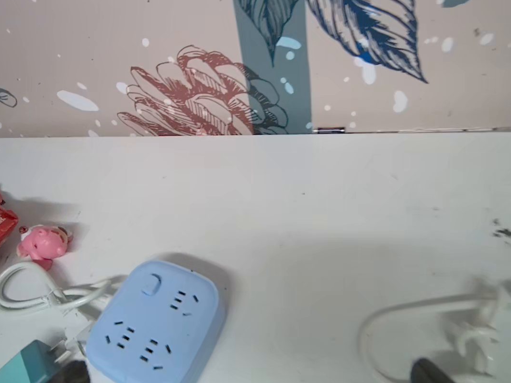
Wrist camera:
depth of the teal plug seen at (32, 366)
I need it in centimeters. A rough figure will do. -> Somewhere near 27 cm.
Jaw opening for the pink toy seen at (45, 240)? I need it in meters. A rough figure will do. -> Probably around 0.06 m.
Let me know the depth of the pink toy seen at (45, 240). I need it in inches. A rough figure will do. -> I'd estimate 14 in.
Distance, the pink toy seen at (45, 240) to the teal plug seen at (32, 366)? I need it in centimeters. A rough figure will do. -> Roughly 13 cm in a straight line.
